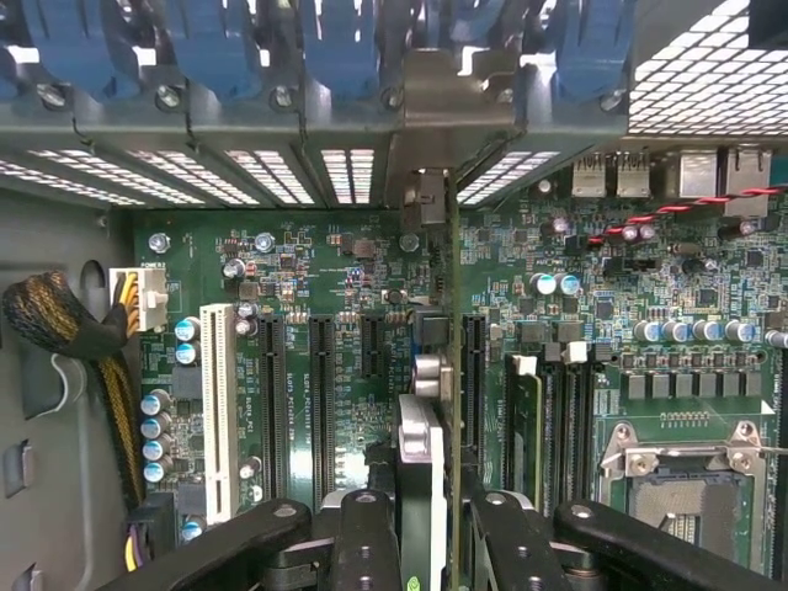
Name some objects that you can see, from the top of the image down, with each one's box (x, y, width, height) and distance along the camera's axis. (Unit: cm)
blue plastic clip: [21, 0, 119, 102], 7.3 cm
blue plastic clip: [166, 0, 96, 102], 7.4 cm
blue plastic clip: [300, 0, 79, 100], 7.7 cm
blue plastic clip: [548, 0, 89, 102], 7.5 cm
green motherboard: [134, 182, 654, 391], 20.7 cm
white power connector: [110, 267, 59, 65], 18.1 cm
black cable bundle: [2, 272, 142, 238], 12.8 cm
white expansion slot: [199, 304, 41, 221], 18.6 cm
black expansion slot: [361, 313, 24, 65], 19.8 cm
black expansion slot: [259, 314, 30, 186], 20.1 cm
black expansion slot: [462, 314, 24, 153], 19.8 cm
black expansion slot: [309, 315, 26, 196], 19.9 cm
silver capacitor: [633, 320, 28, 22], 20.2 cm
silver capacitor: [692, 320, 32, 22], 20.3 cm
silver capacitor: [661, 320, 30, 22], 20.2 cm
silver capacitor: [765, 330, 23, 20], 20.9 cm
silver capacitor: [140, 389, 31, 27], 19.2 cm
silver capacitor: [140, 412, 31, 28], 19.2 cm
silver capacitor: [239, 456, 23, 24], 19.6 cm

